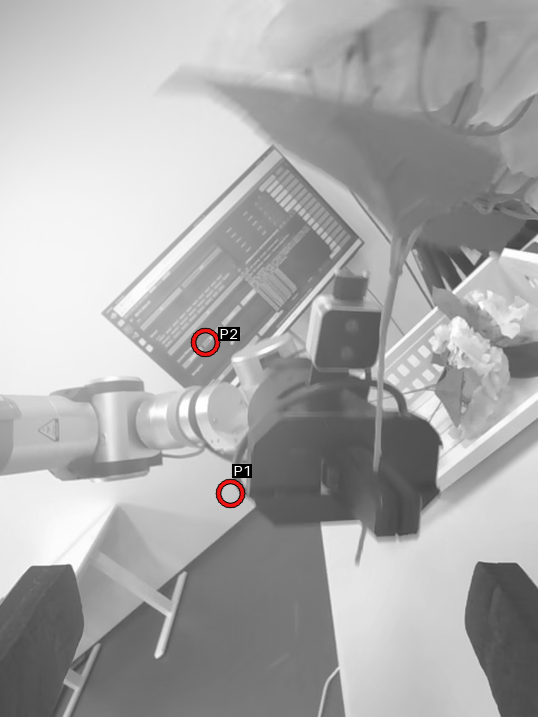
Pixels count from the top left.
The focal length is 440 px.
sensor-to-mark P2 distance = 6.3 ft
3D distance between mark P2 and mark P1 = 4.2 ft
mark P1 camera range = 9.2 ft
